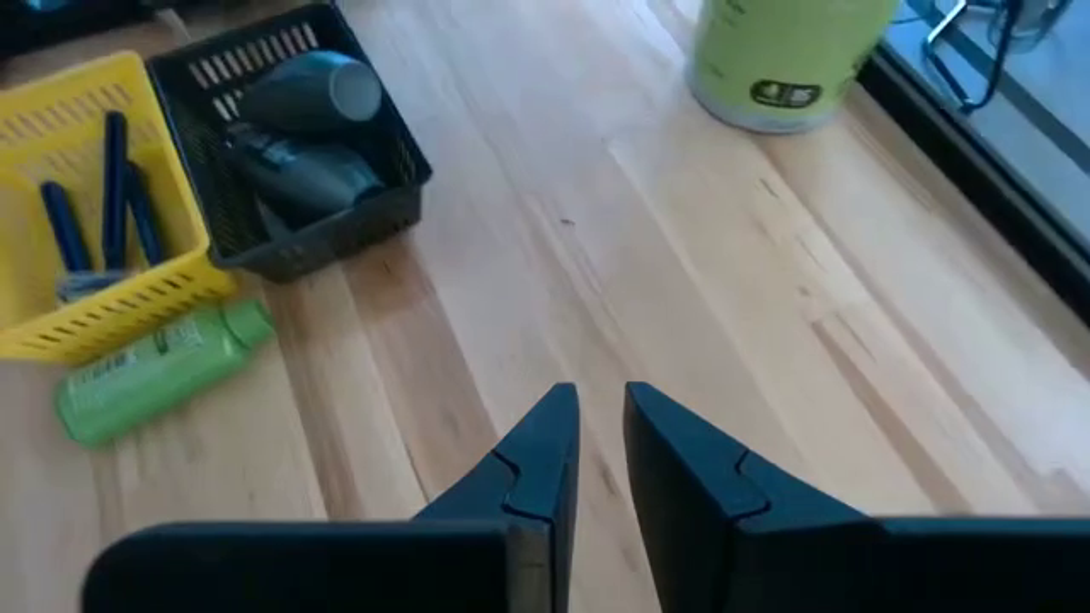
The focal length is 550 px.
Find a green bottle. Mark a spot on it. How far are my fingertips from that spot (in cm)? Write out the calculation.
Where the fingertips would meet: at (610, 399), depth ~ 10.9 cm
Green bottle: at (142, 380), depth ~ 26.2 cm
Forward = object depth - fingertip depth = 26.2 - 10.9 = 15.3 cm
Right of the fingertips ~ -21.0 cm
Down from the fingertips ~ 1.7 cm
Total distance = sqrt(forward**2 + right**2 + down**2) = sqrt(15.3**2 + (-21.0)**2 + 1.7**2) = 26.0 cm
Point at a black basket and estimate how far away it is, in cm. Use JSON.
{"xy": [201, 75], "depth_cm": 32.3}
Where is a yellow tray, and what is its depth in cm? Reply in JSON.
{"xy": [55, 109], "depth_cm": 30.5}
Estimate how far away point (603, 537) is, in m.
0.258
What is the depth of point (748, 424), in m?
0.281
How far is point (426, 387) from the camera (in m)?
0.287
